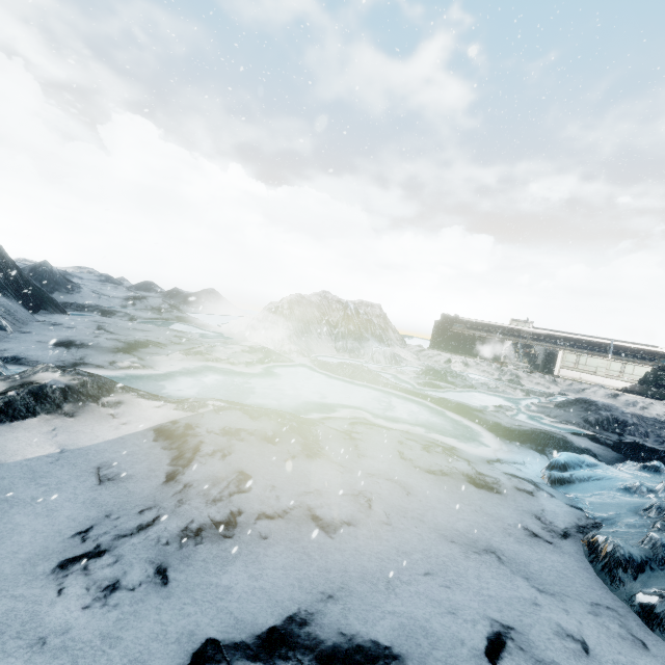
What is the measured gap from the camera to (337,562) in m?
6.23

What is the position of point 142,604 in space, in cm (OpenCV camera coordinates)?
(-273, 391, 478)

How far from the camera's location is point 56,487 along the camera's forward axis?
6984mm

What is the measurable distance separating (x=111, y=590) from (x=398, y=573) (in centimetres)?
470

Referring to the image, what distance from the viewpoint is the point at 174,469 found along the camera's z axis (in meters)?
8.04

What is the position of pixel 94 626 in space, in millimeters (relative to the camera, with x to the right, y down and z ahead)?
(-3129, 3852, 4363)

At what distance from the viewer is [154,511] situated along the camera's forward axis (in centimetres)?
657

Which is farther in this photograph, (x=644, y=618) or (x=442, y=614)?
(x=644, y=618)

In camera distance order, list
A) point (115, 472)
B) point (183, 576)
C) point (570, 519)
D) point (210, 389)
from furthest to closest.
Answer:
1. point (210, 389)
2. point (570, 519)
3. point (115, 472)
4. point (183, 576)

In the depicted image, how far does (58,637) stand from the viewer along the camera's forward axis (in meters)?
4.16

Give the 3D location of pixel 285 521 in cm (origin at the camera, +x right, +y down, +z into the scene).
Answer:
(-100, 398, 702)

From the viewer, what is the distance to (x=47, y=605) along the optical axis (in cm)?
452

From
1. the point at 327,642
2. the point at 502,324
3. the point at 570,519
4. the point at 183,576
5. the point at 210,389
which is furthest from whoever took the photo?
the point at 502,324

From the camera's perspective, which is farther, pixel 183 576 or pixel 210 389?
pixel 210 389

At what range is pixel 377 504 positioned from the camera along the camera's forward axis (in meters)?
8.16

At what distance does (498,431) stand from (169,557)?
1496 centimetres

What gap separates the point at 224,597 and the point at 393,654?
8.51 ft

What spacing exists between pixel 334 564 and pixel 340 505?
1.66 metres

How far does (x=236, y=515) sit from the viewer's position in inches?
269

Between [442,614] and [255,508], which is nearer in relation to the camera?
[442,614]

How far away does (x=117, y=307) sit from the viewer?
4041 centimetres

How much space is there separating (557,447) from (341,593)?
504 inches

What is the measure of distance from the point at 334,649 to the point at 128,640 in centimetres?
268
